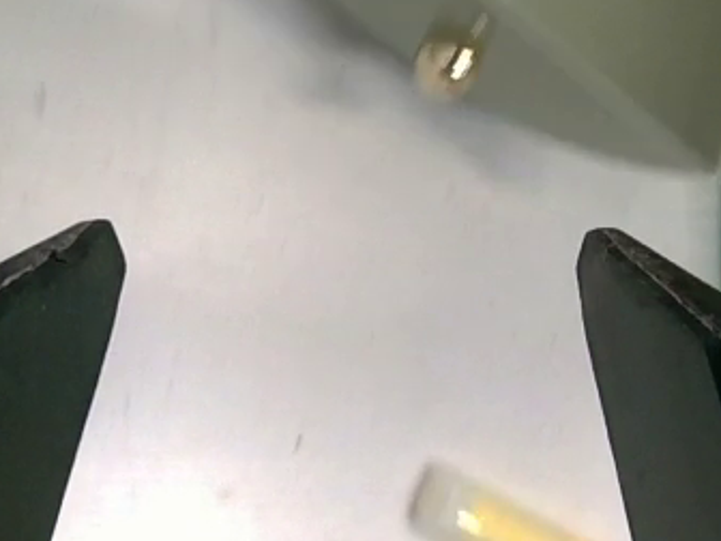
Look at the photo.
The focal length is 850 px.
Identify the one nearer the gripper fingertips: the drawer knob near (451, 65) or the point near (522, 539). drawer knob
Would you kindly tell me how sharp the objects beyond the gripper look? They look somewhat blurry.
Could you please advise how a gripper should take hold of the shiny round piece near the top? Close the fingers gently around its sides.
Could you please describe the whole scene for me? Two dark gripper fingers reach in from the left and right over a white, lightly scuffed surface. A shiny gold-coloured knob sits on a greyish-green panel at the top. At the bottom, part of a translucent object with a yellow inside is visible.
